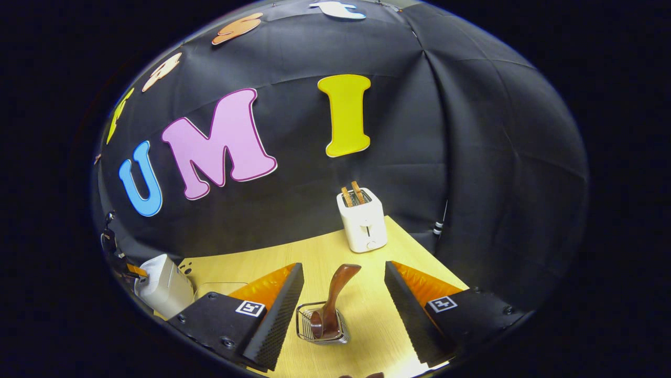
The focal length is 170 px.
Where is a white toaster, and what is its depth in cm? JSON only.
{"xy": [362, 217], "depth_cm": 44.4}
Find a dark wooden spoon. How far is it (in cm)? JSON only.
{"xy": [338, 280], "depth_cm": 21.4}
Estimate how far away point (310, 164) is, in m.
0.520
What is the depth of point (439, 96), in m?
0.443
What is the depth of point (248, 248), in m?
0.616
